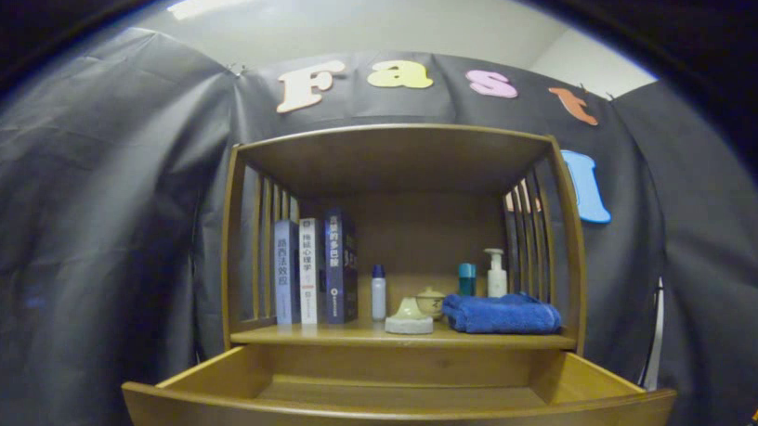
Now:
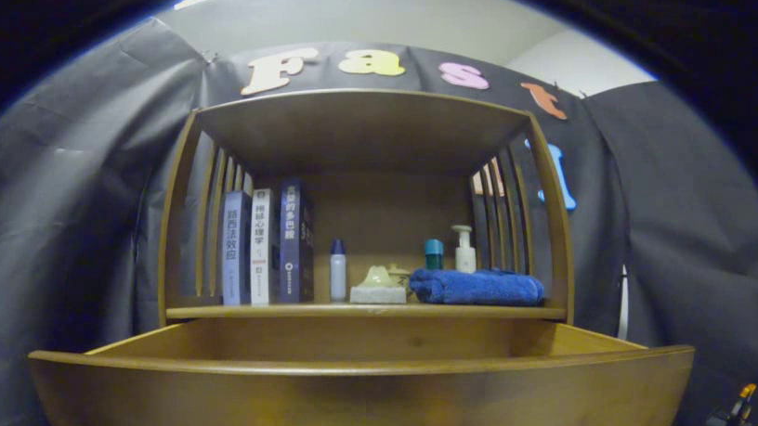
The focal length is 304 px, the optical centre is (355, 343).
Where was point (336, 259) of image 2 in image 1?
[377, 282]
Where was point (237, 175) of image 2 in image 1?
[283, 201]
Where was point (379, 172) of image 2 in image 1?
[417, 193]
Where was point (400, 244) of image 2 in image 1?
[438, 264]
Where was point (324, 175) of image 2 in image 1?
[365, 197]
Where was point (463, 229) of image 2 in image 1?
[494, 252]
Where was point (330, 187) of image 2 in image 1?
[370, 209]
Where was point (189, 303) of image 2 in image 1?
[247, 326]
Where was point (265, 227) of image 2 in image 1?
[312, 255]
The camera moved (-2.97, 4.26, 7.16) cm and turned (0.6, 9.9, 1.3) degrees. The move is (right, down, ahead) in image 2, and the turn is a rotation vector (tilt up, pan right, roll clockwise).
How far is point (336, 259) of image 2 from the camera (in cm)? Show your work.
In image 1: (377, 282)
Lens distortion: too large to triangulate
Estimated depth ≈ 56.6 cm
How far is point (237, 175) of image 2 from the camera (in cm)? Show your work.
In image 1: (283, 201)
Lens distortion: too large to triangulate
Estimated depth ≈ 50.1 cm
